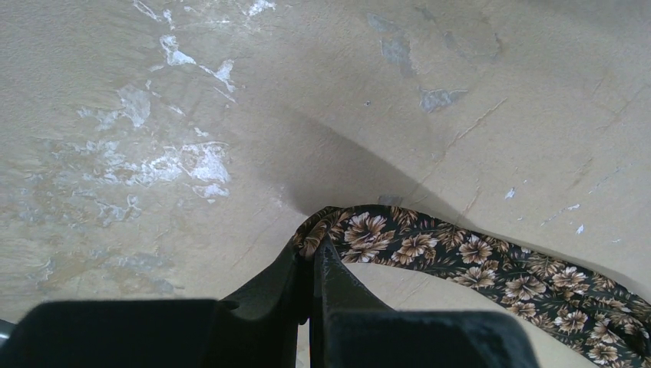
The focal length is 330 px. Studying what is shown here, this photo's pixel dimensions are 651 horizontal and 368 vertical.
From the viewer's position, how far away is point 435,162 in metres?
0.20

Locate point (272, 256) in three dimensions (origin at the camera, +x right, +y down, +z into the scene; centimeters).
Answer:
(-3.8, 4.5, 21.3)

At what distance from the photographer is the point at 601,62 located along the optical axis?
19.7 centimetres

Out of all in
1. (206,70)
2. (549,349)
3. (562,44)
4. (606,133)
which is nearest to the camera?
(206,70)

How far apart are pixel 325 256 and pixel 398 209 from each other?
0.342 ft

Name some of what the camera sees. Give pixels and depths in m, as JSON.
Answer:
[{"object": "long brown flower-print fabric necktie", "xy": [460, 257], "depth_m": 0.228}]

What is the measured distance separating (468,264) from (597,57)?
151mm

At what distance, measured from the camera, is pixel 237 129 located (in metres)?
0.18

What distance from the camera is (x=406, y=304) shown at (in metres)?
0.24

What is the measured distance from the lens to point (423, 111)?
0.631 feet

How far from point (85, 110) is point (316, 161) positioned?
123 millimetres

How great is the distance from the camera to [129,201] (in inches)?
7.37

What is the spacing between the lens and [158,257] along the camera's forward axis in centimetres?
20.2

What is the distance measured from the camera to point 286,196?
0.654 feet

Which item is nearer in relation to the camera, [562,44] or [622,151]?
[562,44]

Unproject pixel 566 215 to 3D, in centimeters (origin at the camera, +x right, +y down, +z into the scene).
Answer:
(17.0, 2.1, 23.4)

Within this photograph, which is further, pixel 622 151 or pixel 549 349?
pixel 549 349

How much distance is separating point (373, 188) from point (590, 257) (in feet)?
0.62
